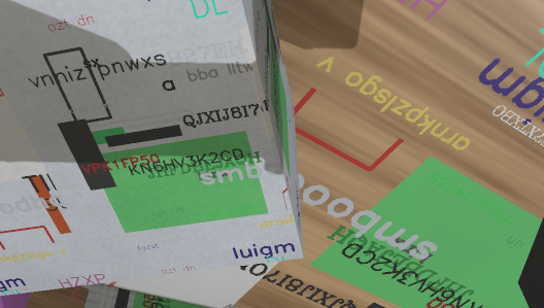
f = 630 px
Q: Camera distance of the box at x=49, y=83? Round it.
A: 10 centimeters.
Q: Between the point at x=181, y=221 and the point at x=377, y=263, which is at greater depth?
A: The point at x=377, y=263.
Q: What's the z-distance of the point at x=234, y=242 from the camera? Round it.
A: 13 centimeters.
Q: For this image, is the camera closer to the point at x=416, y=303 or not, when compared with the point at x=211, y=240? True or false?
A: False.
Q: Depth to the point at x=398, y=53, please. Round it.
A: 16 centimeters.
